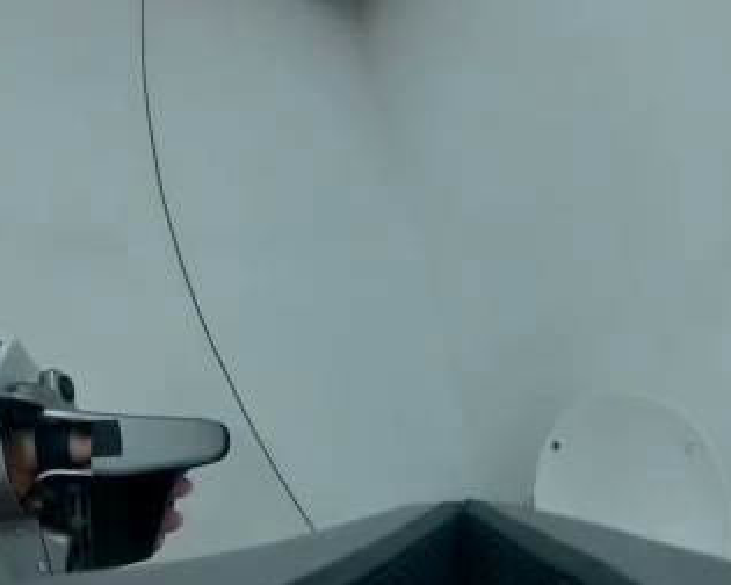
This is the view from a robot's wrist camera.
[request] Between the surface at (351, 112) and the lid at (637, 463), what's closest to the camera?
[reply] the lid at (637, 463)
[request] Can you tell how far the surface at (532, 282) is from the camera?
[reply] 90.2 cm
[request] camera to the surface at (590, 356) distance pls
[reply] 76.9 cm
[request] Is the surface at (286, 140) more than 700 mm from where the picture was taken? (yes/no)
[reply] yes
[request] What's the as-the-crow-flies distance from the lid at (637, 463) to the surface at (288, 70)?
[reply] 146.5 cm
